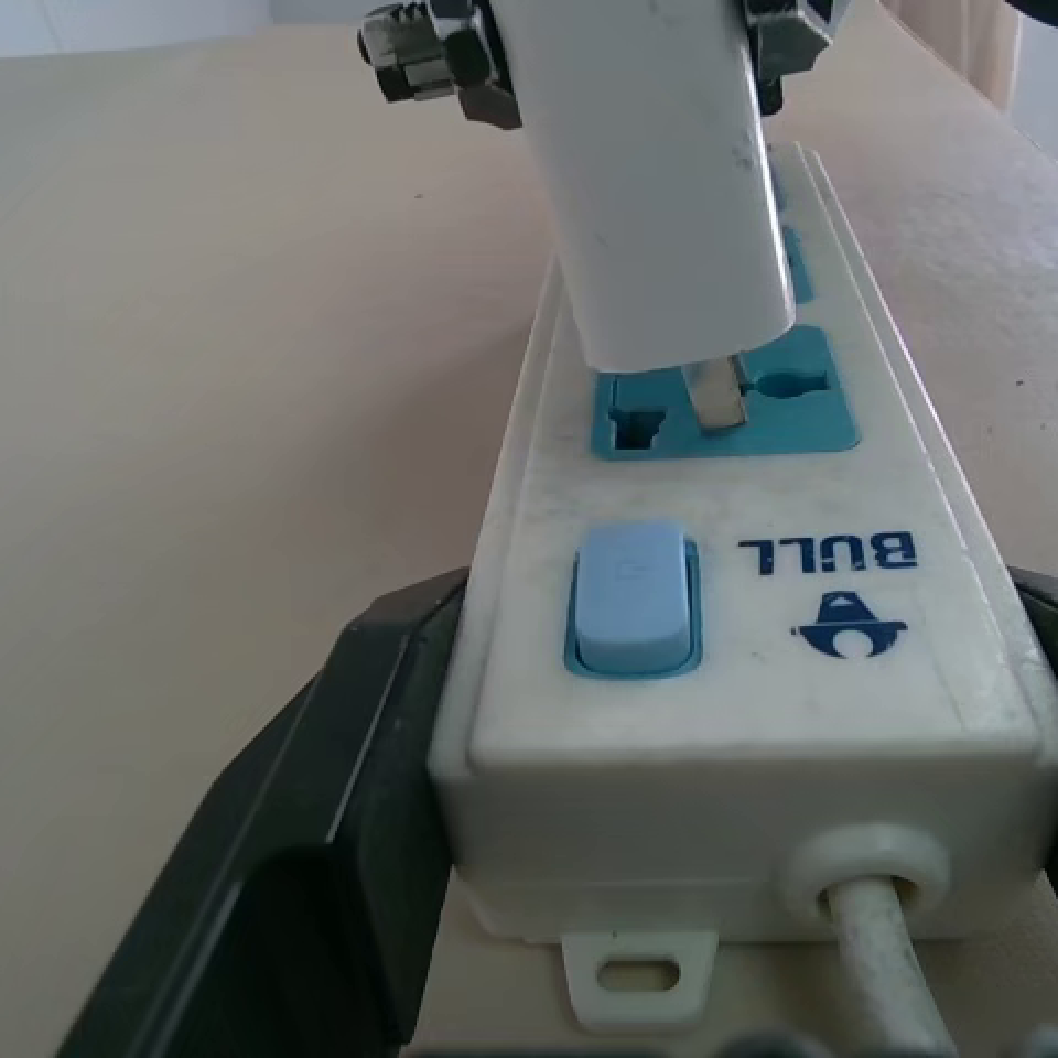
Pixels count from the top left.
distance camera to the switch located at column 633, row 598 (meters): 0.084
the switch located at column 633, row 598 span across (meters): 0.012
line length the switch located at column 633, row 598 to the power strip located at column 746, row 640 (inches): 0.5
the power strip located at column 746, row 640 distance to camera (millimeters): 83
